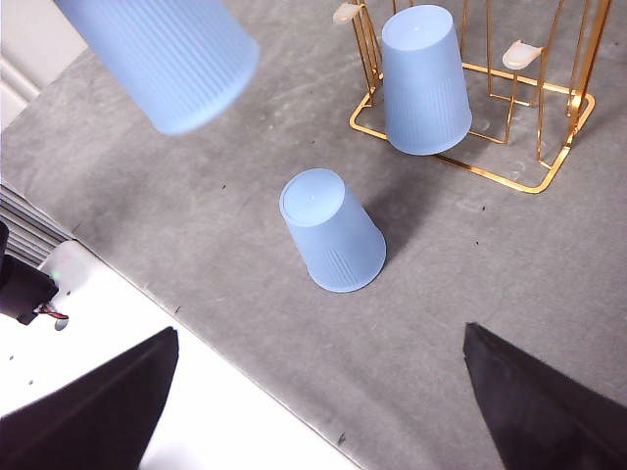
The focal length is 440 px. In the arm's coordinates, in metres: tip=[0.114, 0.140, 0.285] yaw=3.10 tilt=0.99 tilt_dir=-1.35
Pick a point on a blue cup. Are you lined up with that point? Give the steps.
Blue cup: pixel (340, 245)
Spot straight below the gripper: (446, 454)
Error right in the image ≈ -0.055 m
Error up in the image ≈ 0.150 m
Image right, in the arm's axes = (cos(yaw), sin(yaw)) = (cos(3.10), sin(3.10)) = (-0.999, 0.042)
Image up, in the arm's axes = (-sin(yaw), cos(yaw)) = (-0.042, -0.999)
Move = error right × image right + error up × image up = -0.055 × (-0.999, 0.042) + 0.150 × (-0.042, -0.999) = (0.049, -0.152) m
Goal = tip + move = (0.114, 0.140) + (0.049, -0.152) = (0.163, -0.012) m
Distance to move = √(0.049² + (-0.152)²) = 0.160 m
Lined up (within 0.02 m)? 0.160 ≥ 0.02, so no
